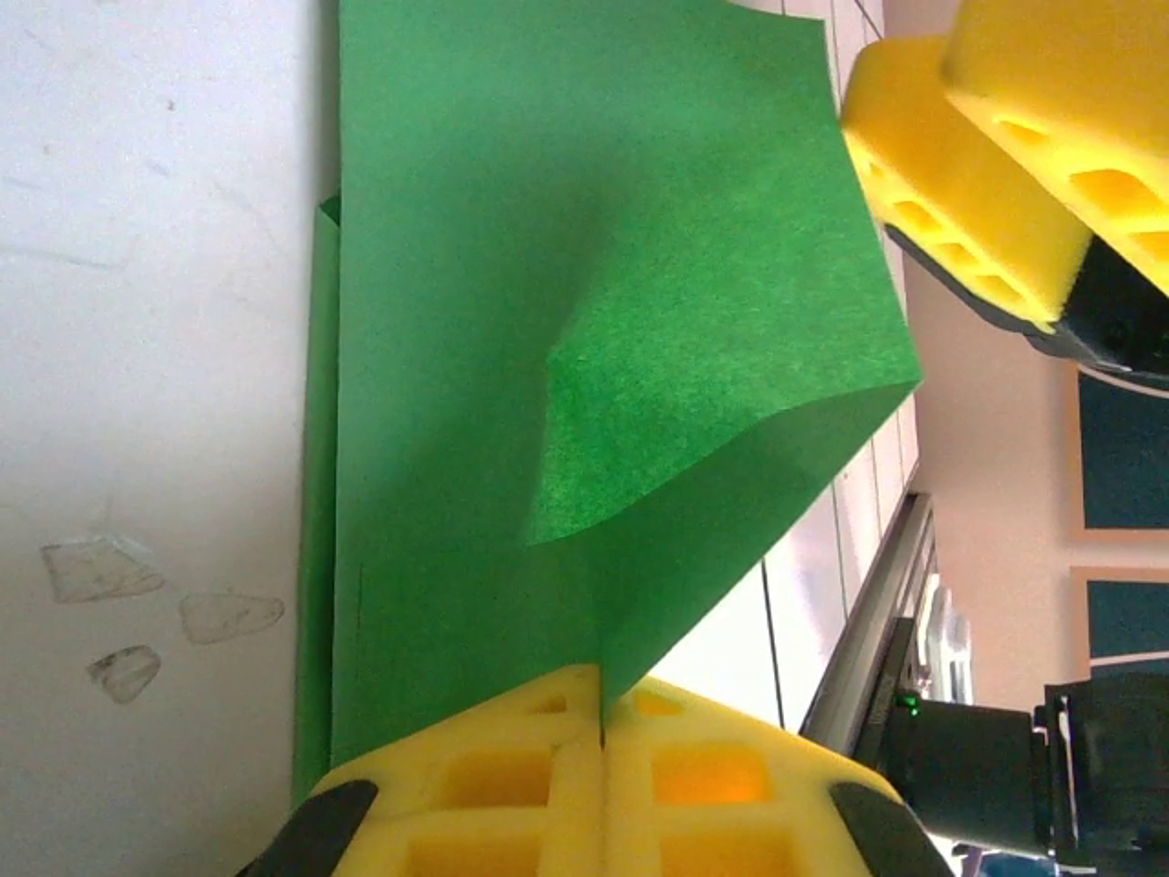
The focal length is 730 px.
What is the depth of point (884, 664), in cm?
38.6
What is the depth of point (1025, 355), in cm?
55.9
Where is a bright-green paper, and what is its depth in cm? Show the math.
Pixel: (623, 337)
Edge pixels: (336, 376), (904, 396)
Size in pixels = sqrt((904 - 336)^2 + (396 - 376)^2) = 568 px
Physical size: about 7.4 cm
Distance from the camera = focal length * physical size / size in pixels = 730 * 7.4 / 568 = 9.5 cm
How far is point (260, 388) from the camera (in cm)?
7.7
